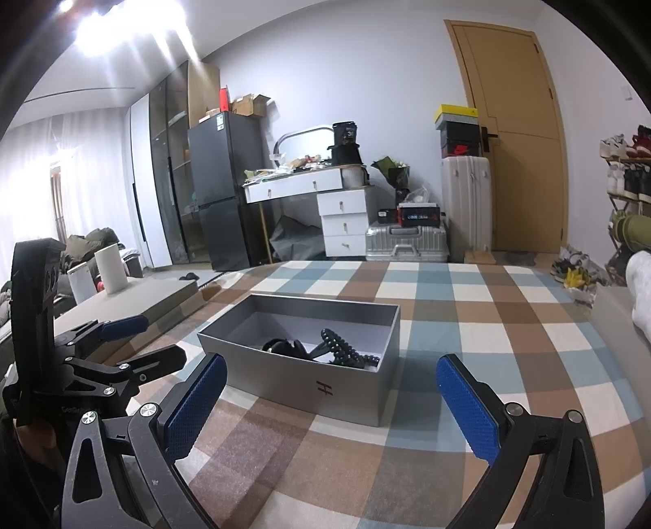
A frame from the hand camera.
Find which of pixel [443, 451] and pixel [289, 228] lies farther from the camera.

Pixel [289, 228] is farther.

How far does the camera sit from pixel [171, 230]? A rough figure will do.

Maybe 236 centimetres.

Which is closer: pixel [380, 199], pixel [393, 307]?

Pixel [393, 307], it seems.

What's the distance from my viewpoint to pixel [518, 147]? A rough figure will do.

Maybe 137 centimetres.

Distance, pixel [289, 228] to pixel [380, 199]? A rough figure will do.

They're about 80 centimetres apart.

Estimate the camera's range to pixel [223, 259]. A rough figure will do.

Its depth is about 215 centimetres.

